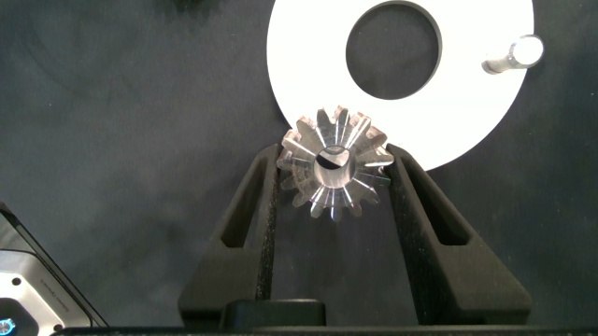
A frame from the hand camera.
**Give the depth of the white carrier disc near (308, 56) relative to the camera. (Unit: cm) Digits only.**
16.7

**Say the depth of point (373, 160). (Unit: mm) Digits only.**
108

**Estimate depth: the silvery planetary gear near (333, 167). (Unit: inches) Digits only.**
4.4

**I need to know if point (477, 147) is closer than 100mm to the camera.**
No

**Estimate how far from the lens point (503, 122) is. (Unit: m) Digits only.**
0.169

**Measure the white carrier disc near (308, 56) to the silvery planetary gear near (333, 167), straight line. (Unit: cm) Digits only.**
8.4

